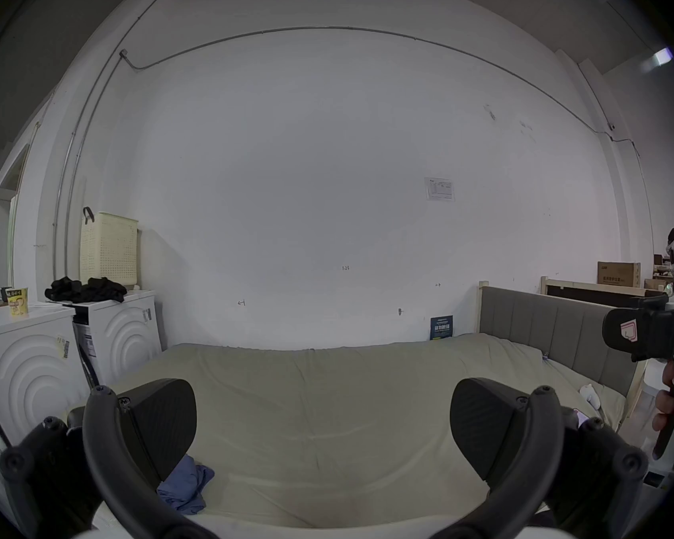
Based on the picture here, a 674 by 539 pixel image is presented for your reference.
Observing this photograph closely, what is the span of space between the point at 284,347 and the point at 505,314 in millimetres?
1359

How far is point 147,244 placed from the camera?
1246 mm

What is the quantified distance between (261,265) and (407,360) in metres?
0.98

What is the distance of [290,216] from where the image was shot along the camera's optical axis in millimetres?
1324

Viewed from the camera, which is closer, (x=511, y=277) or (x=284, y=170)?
(x=284, y=170)

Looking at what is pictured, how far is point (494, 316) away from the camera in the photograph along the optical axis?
46.62 inches

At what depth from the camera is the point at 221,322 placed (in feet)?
4.28

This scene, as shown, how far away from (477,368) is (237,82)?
7.918 feet

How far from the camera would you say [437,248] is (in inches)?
55.17

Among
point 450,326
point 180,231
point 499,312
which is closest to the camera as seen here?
point 499,312

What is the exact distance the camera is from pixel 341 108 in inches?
52.21

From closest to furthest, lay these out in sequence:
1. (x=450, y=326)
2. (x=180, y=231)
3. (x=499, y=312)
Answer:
(x=499, y=312) < (x=180, y=231) < (x=450, y=326)

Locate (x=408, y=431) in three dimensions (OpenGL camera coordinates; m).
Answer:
(0.217, -0.473, -0.533)

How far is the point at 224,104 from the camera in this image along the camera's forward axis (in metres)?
1.26

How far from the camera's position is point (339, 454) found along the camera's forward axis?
1.504ft

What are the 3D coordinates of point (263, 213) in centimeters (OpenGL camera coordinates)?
(-44.8, 34.2, -131.1)

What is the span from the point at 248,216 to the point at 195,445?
1220mm

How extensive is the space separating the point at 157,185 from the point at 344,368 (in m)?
1.76

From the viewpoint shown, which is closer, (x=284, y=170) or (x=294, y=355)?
(x=294, y=355)

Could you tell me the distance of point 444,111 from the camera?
54.40 inches

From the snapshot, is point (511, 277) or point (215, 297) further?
point (511, 277)

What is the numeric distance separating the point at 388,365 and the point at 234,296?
3.217 ft

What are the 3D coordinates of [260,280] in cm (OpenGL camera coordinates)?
(-46.3, -6.4, -131.9)
